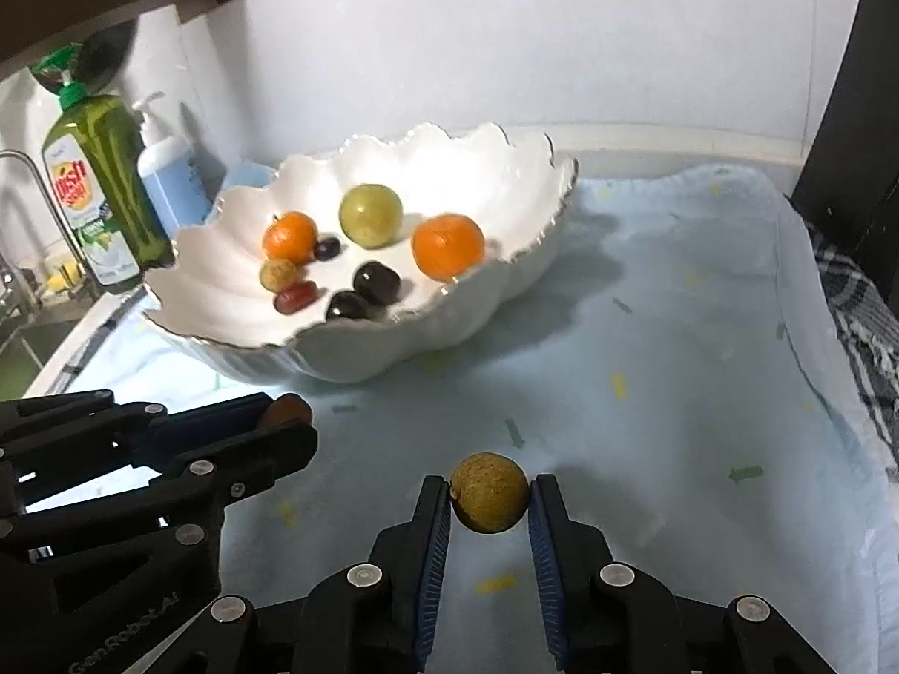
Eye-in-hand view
right or left: where does the blue pump bottle have to go to get to the round tan fruit at 487,491? -> right
Does the round tan fruit at 487,491 measure under 5 cm across? Return a boolean. -> True
If the gripper picked up the round tan fruit at 487,491, would it bring it closer to the camera or farther from the camera to place it at the blue pump bottle? -> farther
